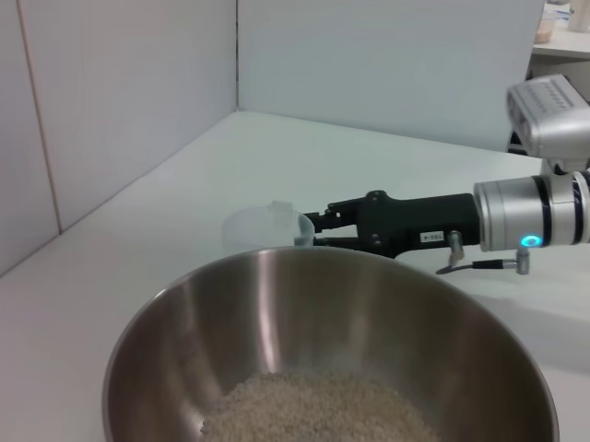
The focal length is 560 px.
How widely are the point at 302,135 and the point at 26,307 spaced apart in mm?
438

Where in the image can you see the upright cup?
[265,227]

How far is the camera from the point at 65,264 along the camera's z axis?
1.641ft

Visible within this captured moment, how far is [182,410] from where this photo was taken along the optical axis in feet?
1.111

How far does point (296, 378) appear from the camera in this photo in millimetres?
386

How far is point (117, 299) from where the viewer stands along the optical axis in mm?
461

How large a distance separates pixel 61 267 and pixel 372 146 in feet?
1.403

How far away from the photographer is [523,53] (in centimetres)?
69.4

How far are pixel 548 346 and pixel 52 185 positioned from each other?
440 mm

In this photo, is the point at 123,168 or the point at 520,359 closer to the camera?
the point at 520,359

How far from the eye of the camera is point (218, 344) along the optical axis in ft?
1.198

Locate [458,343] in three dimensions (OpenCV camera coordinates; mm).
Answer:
(106, 75, 354)

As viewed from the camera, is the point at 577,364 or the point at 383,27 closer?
the point at 577,364

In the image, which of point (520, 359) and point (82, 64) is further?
point (82, 64)

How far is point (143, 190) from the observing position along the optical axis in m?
0.623

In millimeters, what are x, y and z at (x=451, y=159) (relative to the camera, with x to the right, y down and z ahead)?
(208, -82, 723)

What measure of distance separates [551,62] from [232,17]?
1.047m

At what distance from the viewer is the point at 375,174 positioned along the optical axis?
68.2 cm
